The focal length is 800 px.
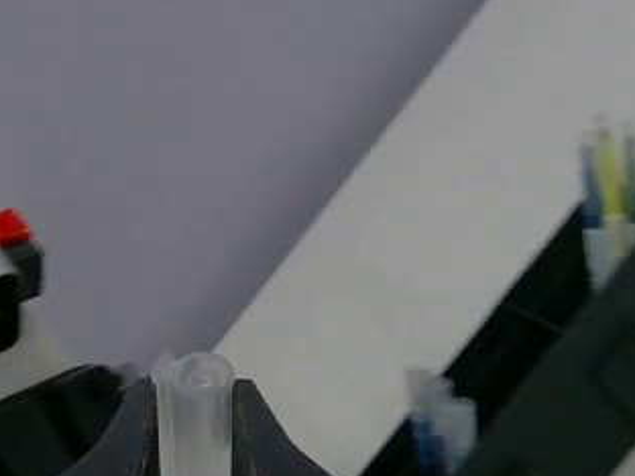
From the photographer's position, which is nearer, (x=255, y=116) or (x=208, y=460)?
(x=208, y=460)

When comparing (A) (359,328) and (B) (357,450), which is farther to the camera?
(A) (359,328)

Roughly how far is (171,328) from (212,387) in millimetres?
716

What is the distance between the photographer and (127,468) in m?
0.096

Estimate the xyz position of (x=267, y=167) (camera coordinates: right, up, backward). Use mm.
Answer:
(-54, 73, -843)

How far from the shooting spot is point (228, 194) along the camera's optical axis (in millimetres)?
829

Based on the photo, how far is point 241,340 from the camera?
79.0cm

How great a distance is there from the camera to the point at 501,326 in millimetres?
454

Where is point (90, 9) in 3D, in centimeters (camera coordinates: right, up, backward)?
(-20.8, 21.0, -72.3)

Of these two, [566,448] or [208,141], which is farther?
[208,141]

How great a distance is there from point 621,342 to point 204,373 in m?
0.339

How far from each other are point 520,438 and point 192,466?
1.000 ft

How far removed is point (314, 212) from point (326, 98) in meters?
0.121

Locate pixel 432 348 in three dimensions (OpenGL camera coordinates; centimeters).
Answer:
(8.4, -8.3, -60.8)

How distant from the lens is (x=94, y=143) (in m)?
0.751

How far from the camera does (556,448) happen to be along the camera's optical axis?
0.427 m

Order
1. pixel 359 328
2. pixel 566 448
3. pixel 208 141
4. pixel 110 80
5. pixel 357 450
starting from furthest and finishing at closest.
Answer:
pixel 208 141
pixel 110 80
pixel 359 328
pixel 357 450
pixel 566 448

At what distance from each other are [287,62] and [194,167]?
0.144 metres

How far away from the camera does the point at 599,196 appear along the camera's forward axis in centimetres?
44.5

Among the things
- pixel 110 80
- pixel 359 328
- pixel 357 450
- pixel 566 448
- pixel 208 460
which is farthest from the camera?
pixel 110 80

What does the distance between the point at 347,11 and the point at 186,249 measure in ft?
0.968

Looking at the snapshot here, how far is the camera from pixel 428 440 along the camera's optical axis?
17.12 inches

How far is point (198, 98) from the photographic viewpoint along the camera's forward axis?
0.791m
